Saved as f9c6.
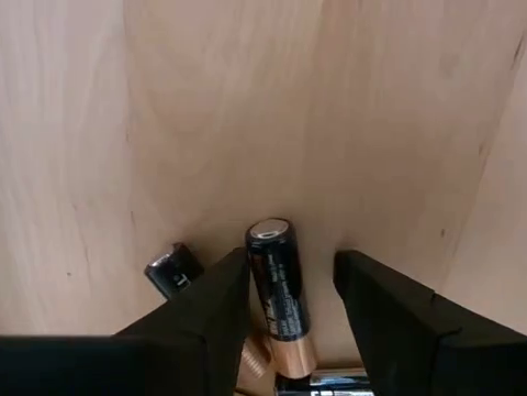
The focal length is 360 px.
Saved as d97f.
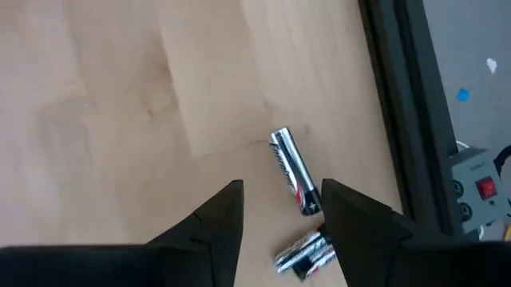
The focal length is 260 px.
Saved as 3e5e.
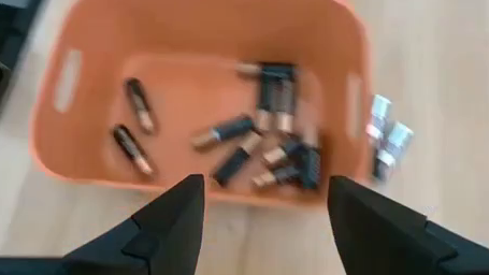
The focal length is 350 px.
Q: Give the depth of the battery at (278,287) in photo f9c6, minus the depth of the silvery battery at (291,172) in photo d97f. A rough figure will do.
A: -4 centimetres
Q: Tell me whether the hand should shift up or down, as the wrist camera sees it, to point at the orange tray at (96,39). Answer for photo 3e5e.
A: up
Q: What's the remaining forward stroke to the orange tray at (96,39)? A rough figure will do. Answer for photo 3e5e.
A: 17 centimetres
